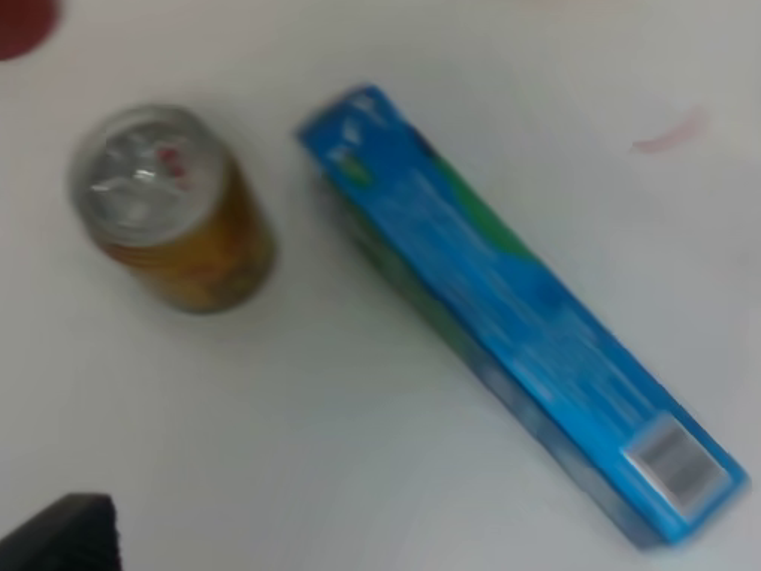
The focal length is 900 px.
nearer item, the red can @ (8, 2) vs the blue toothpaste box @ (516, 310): the blue toothpaste box
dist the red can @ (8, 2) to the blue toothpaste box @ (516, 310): 28.6cm
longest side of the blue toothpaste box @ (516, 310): 22.8cm
